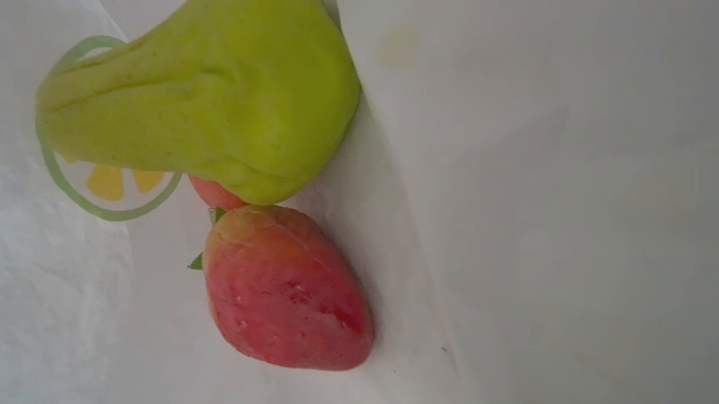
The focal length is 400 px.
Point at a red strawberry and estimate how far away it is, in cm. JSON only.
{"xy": [285, 292], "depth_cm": 11.6}
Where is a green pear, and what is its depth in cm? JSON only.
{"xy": [204, 86], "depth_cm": 9.4}
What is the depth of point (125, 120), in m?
0.100
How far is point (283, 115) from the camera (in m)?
0.097
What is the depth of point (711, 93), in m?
0.052
